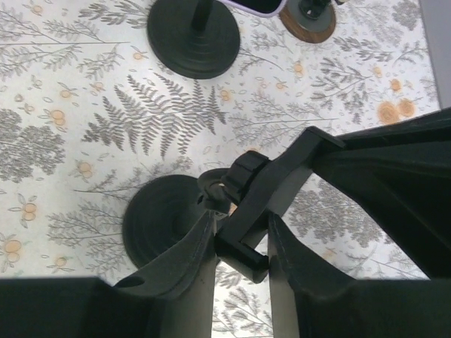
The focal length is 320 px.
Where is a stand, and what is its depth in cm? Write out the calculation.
Pixel: (193, 33)
Edge pixels: (149, 39), (239, 39)
Span in pixels = 239 − 149 = 90 px
Actual span ≈ 10.7 cm
Depth = focal length × actual span ÷ span in pixels = 320 × 10.7 ÷ 90 = 38.0 cm
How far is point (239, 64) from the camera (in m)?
0.402
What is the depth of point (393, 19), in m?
0.516
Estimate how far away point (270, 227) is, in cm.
12.6
